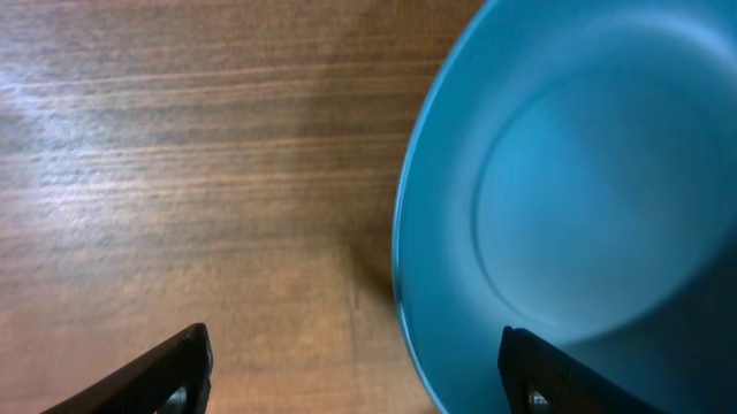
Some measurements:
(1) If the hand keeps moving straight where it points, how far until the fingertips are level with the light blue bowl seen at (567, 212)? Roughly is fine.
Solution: 3 in
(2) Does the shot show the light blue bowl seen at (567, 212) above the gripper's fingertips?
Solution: Yes
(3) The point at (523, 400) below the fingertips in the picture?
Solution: Yes
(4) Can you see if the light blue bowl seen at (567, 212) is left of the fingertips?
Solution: No
